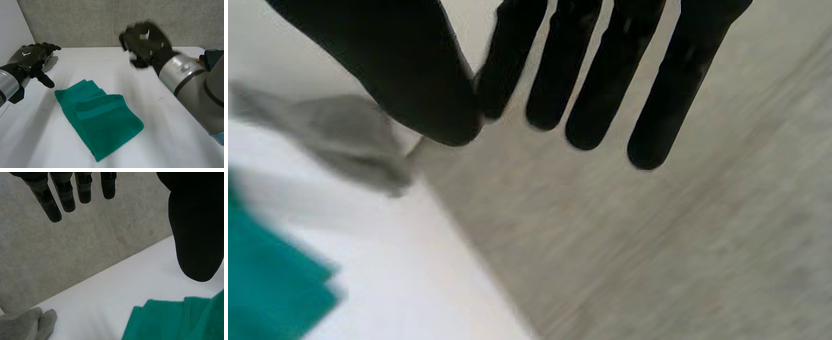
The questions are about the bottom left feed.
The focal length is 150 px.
Query: Not the pixel distance, the real one: how far is the surface at (163,190) from the grey cloth at (23,329)?
Result: 86 centimeters
Query: Checking: how far is the grey cloth at (23,329) from my camera right now?
Result: 41 centimeters
Query: the depth at the surface at (60,238)?
Result: 65 centimeters
Query: From this vantage point, how far off is the surface at (163,190)?
Result: 79 centimeters
Query: What distance is the surface at (154,288) from the camera at?
Result: 43 centimeters
Query: Give the 3D distance separating the surface at (130,316) and the surface at (174,279).
Result: 18 centimeters
Query: Please tell me the depth of the surface at (174,279) as seen from the camera.
Result: 44 centimeters
